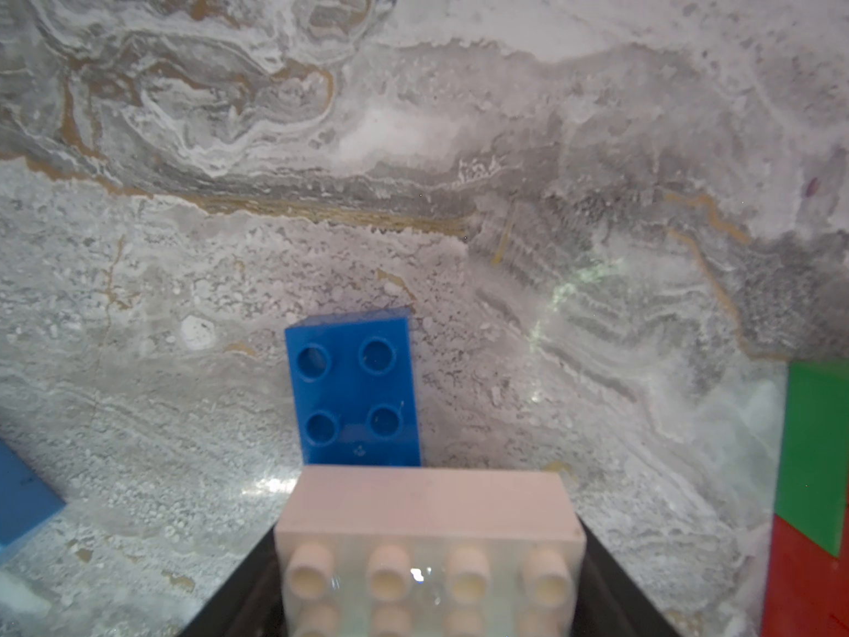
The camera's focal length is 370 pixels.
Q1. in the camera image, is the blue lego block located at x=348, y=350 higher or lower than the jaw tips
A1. Higher

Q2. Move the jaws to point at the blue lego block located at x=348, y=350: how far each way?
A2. 0.8 inches left / 1.5 inches up

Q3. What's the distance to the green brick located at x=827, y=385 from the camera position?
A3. About 4.1 inches

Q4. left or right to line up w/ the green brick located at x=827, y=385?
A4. Right

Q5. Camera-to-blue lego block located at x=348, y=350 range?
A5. About 3.8 inches

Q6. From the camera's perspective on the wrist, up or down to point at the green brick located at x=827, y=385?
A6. Up

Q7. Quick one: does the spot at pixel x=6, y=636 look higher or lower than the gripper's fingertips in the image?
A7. Lower

